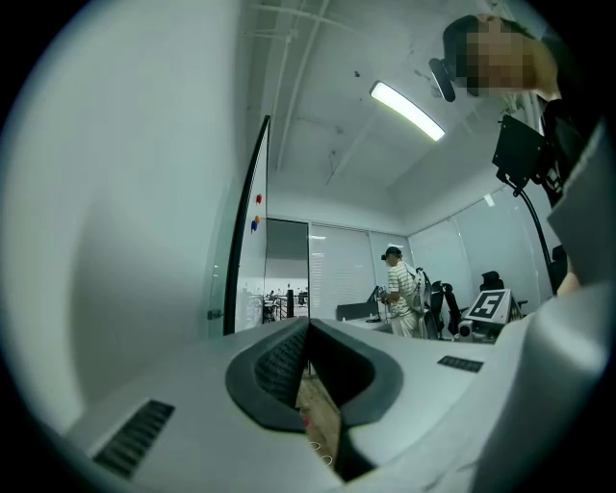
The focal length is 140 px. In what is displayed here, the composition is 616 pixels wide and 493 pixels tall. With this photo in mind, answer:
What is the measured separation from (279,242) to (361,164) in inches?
87.95

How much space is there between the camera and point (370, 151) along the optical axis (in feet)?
7.612

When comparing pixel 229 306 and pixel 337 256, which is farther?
pixel 337 256

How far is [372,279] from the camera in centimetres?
247.9

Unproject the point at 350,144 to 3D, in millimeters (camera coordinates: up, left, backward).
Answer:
(1654, -713, -2077)

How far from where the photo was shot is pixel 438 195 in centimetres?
232.1

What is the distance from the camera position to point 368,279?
245.6 centimetres

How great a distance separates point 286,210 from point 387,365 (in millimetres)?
2393

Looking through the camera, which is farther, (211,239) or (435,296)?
(435,296)

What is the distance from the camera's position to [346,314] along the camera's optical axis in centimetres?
210.9

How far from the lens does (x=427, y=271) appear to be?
2598mm

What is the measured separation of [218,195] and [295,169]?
74.06 inches

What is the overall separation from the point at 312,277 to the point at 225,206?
1527 mm

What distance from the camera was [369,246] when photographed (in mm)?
2672

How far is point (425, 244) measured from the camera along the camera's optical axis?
2.688 metres

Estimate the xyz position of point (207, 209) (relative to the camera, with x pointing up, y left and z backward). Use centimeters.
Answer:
(28.0, 79.3, -100.3)

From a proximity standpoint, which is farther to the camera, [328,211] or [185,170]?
[328,211]

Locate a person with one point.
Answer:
(397, 295)
